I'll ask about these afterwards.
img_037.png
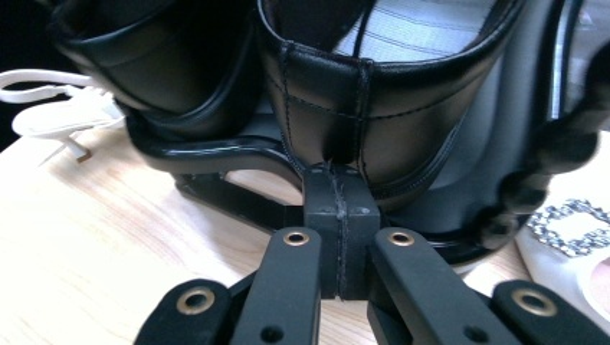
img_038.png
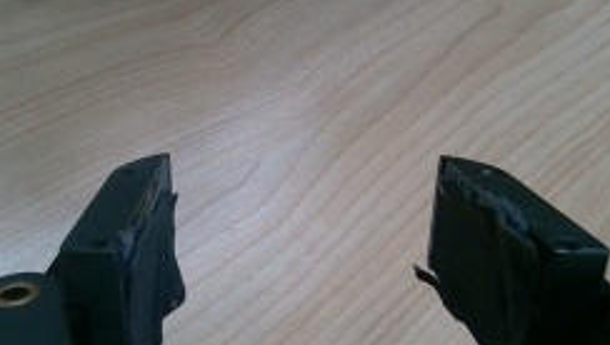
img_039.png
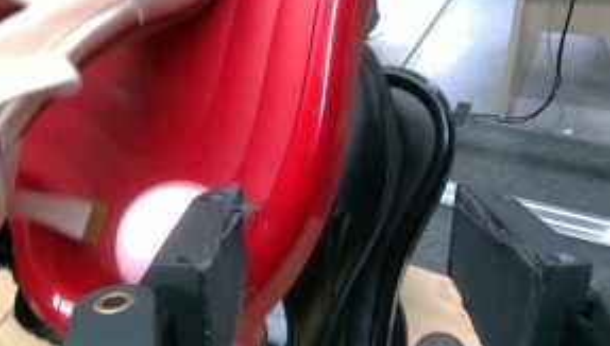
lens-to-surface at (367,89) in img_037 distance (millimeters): 79
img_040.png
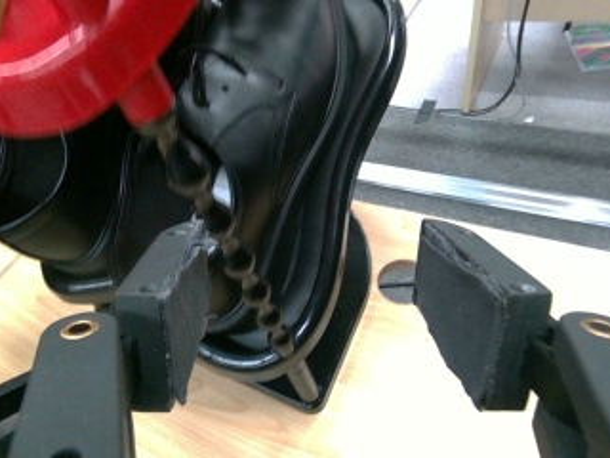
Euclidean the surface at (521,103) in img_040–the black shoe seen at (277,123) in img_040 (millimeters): 1530
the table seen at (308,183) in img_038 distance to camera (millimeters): 194
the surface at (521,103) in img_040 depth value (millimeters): 1505
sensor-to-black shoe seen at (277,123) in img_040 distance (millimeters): 242
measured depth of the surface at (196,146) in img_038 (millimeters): 184
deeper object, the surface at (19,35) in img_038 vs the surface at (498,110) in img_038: surface at (498,110) in img_038
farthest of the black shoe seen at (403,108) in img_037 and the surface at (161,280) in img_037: surface at (161,280) in img_037
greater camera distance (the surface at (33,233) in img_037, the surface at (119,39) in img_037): surface at (33,233) in img_037
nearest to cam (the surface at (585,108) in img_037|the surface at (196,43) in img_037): surface at (585,108) in img_037
